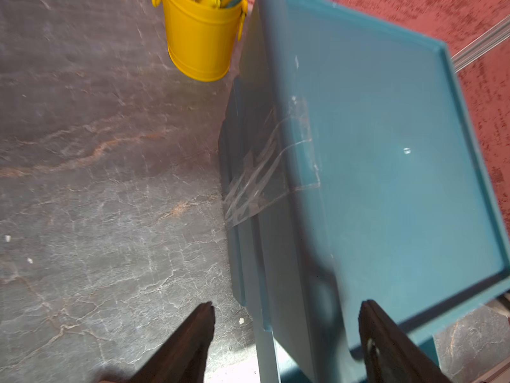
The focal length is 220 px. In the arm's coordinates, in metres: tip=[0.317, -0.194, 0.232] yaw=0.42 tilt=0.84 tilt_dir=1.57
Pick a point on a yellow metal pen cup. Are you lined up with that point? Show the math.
Yellow metal pen cup: pixel (203, 28)
Where the gripper would land if lowered vertically: (219, 275)
Error right in the picture ~ -0.053 m
Error up in the picture ~ 0.267 m
Picture right, in the arm's axes = (cos(yaw), sin(yaw)) = (cos(0.42), sin(0.42)) = (0.913, 0.408)
Picture up, in the arm's axes = (-sin(yaw), cos(yaw)) = (-0.408, 0.913)
Move = error right * picture right + error up * picture up = -0.053 * (0.913, 0.408) + 0.267 * (-0.408, 0.913) = (-0.157, 0.222) m
Target = tip + move = (0.317, -0.194) + (-0.157, 0.222) = (0.160, 0.028) m
Distance to move = sqrt((-0.157)**2 + 0.222**2) = 0.272 m
Lined up (within 0.02 m)? 0.272 >= 0.02, so no
